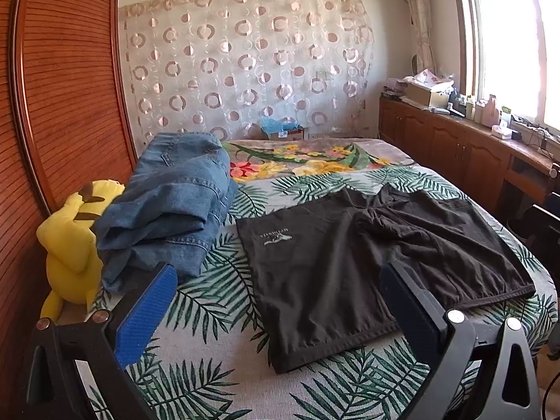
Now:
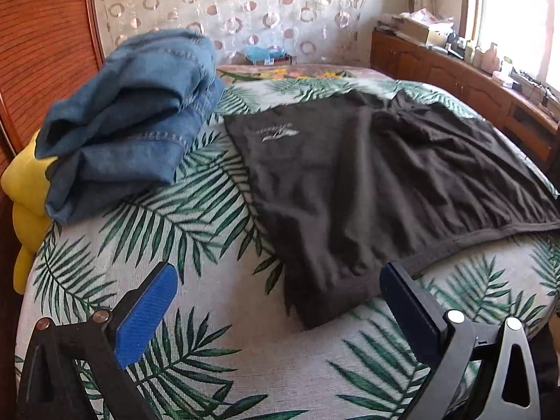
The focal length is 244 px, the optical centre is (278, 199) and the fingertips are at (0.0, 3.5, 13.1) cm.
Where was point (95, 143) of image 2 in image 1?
[143, 244]
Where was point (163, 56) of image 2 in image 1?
[190, 187]
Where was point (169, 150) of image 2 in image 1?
[196, 254]
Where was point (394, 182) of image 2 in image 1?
[357, 277]
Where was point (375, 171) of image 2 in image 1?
[343, 269]
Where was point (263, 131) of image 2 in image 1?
[265, 235]
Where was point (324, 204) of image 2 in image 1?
[300, 297]
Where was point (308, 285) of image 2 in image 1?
[278, 350]
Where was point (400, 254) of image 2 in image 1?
[347, 333]
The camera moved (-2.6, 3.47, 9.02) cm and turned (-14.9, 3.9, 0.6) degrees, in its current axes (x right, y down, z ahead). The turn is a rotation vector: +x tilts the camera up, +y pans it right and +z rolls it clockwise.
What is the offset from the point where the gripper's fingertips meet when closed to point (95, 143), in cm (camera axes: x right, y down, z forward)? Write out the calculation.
In image 1: (143, 244)
Lens distortion: too large to triangulate
Estimated depth ~ 15.4 cm
Right of the camera ~ -14.9 cm
Down from the camera ~ -4.5 cm
From the fingertips = (right, down, depth) - fingertips = (-14.9, -4.5, 15.4) - (0.0, 3.5, 13.1) = (-14.9, -8.0, 2.3) cm
Between the fingers? no
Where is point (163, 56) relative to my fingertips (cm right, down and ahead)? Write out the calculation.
In image 1: (190, 187)
Lens distortion: too large to triangulate
Estimated depth ~ 15.4 cm
Right of the camera ~ -9.1 cm
Down from the camera ~ -11.3 cm
From the fingertips = (right, down, depth) - fingertips = (-9.1, -11.3, 15.4) - (0.0, 3.5, 13.1) = (-9.1, -14.8, 2.3) cm
Between the fingers? no
